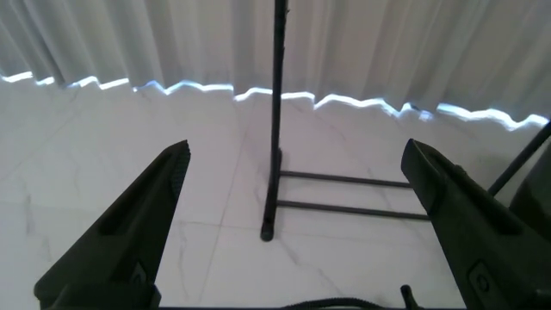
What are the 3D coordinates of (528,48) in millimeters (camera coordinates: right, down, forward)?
(1108, -473, 1207)

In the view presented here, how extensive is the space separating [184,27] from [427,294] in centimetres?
140.3

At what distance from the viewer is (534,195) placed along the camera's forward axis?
781 millimetres

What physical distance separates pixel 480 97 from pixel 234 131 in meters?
1.220

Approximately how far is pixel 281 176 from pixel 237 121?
396mm

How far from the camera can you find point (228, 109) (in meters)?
1.377

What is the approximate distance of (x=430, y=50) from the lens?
1245 mm

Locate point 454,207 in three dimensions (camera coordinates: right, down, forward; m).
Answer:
(0.114, 0.032, 0.175)

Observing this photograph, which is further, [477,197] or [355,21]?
[355,21]

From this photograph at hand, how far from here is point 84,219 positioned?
2.921ft

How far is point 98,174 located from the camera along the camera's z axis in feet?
3.368

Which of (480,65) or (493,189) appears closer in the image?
(493,189)

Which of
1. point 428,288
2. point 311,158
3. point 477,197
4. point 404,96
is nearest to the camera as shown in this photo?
point 477,197

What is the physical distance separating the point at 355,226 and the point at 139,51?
4.189ft

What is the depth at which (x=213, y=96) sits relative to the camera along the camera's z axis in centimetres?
145.6

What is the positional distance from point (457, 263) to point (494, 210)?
1.45 inches

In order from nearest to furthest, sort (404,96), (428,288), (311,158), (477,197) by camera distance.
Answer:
1. (477,197)
2. (428,288)
3. (311,158)
4. (404,96)

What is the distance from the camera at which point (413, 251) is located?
859 millimetres

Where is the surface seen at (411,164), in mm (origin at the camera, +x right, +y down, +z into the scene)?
(114, 7, 229)

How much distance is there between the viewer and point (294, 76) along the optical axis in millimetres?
1409

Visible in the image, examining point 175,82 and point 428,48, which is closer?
point 428,48

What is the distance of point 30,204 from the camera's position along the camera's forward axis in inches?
36.27

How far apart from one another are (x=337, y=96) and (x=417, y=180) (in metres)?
1.311
